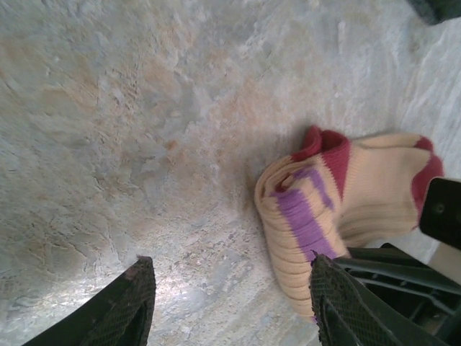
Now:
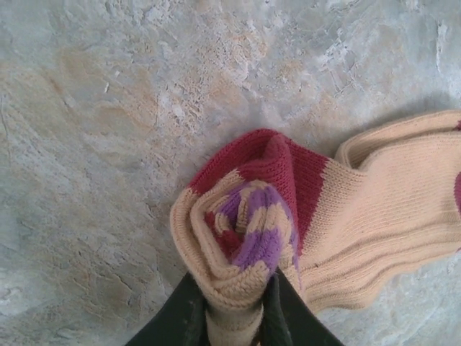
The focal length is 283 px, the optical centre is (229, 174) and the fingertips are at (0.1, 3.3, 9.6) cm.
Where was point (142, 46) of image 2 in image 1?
[78, 35]
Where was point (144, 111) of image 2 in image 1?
[85, 93]
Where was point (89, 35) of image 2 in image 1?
[27, 25]
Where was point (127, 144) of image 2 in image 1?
[72, 123]
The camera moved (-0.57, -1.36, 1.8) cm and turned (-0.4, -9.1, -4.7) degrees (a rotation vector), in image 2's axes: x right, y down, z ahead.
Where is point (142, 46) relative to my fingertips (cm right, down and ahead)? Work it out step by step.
Same point in image 1: (78, 35)
Lens distortion: small
With the camera's turn undone = (78, 35) rotated by (0.4, 9.1, 4.7) degrees = (142, 32)
Disparity in y = 32 - 46 = -14 px
Pixels from centre = 32 - 174 = -142 px
Depth = (focal length × move down - pixels from centre × move ahead) / disparity = (283 × (-1.36) - (-142) × 1.8) / (-14) = (-384.88 - (-255.6)) / (-14) = -129.28 / (-14) = 9.2 cm
Right of the camera = (x - centre x) × depth / focal length = (142 - 229) × 9.2 / 283 = -2.8 cm
Down from the camera = (y - centre y) × depth / focal length = (46 - 174) × 9.2 / 283 = -4.2 cm
Offset = (right, down, depth) - fingertips = (-2.8, -4.2, 9.2) - (0.1, 3.3, 9.6) = (-2.9, -7.5, -0.4) cm
Between the fingers? no
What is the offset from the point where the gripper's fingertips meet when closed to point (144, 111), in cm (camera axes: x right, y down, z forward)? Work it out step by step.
Same point in image 1: (85, 93)
Lens distortion: small
With the camera's turn undone = (85, 93) rotated by (0.4, 9.1, 4.7) degrees = (144, 87)
Disparity in y = 87 - 111 = -24 px
Pixels from centre = 87 - 174 = -87 px
Depth = (focal length × move down - pixels from centre × move ahead) / disparity = (283 × (-1.36) - (-87) × 1.8) / (-24) = (-384.88 - (-156.6)) / (-24) = -228.28 / (-24) = 9.5 cm
Right of the camera = (x - centre x) × depth / focal length = (144 - 229) × 9.5 / 283 = -2.9 cm
Down from the camera = (y - centre y) × depth / focal length = (111 - 174) × 9.5 / 283 = -2.1 cm
Offset = (right, down, depth) - fingertips = (-2.9, -2.1, 9.5) - (0.1, 3.3, 9.6) = (-3.0, -5.4, -0.1) cm
Between the fingers? no
